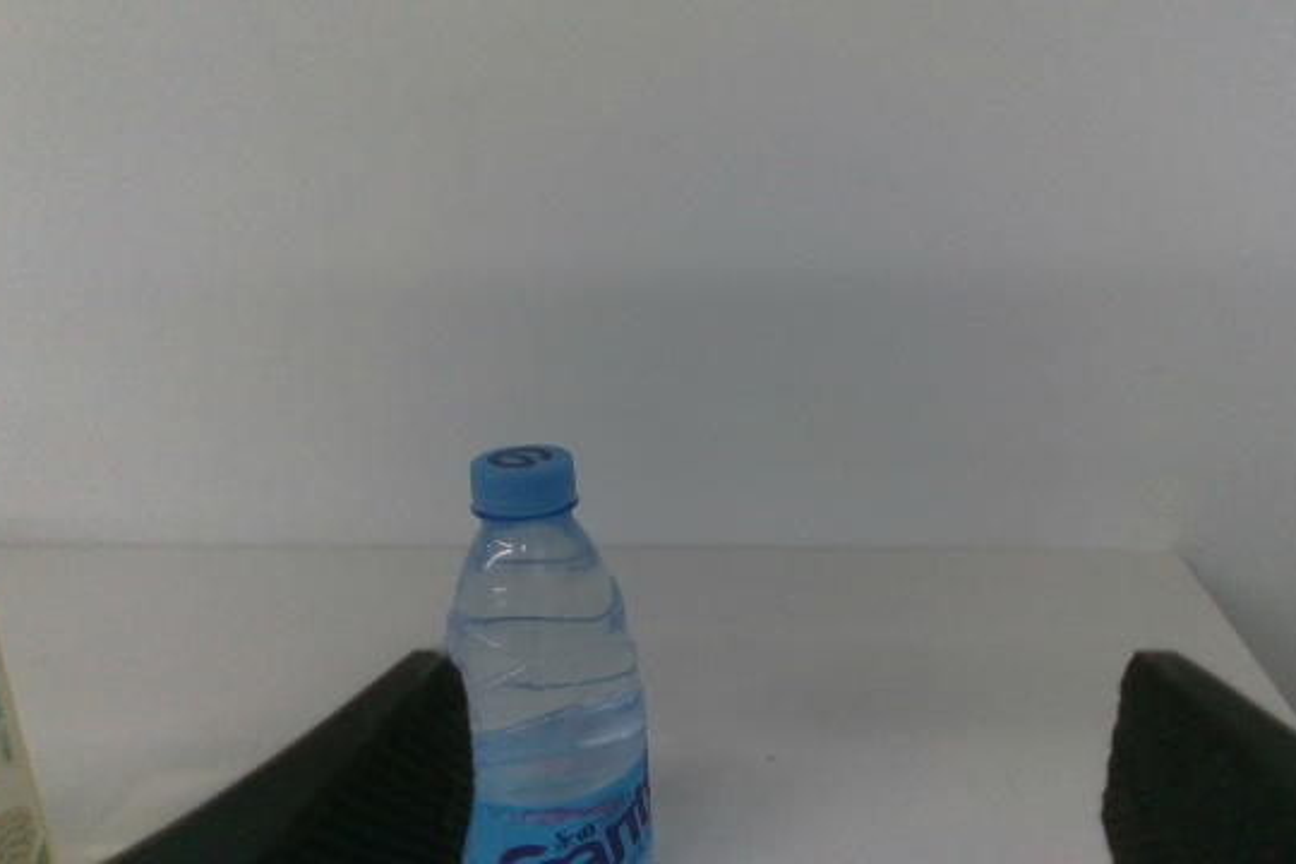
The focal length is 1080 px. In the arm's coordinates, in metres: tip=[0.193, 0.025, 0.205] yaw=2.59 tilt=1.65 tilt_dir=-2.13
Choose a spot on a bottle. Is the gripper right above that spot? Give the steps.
Bottle: at (541, 649)
Going straight down, the gripper lands: below the picture
Error right in the picture ≈ -0.067 m
Error up in the picture ≈ 0.187 m
Picture right, in the arm's axes = (cos(yaw), sin(yaw)) = (cos(2.59), sin(2.59)) = (-0.852, 0.524)
Picture up, in the arm's axes = (-sin(yaw), cos(yaw)) = (-0.524, -0.852)
Move = error right × picture right + error up × picture up = -0.067 × (-0.852, 0.524) + 0.187 × (-0.524, -0.852) = (-0.041, -0.194) m
New position = tip + move = (0.193, 0.025) + (-0.041, -0.194) = (0.152, -0.169) m
Distance to move = √((-0.041)² + (-0.194)²) = 0.198 m
Lined up (within 0.02 m)? 0.198 ≥ 0.02, so no
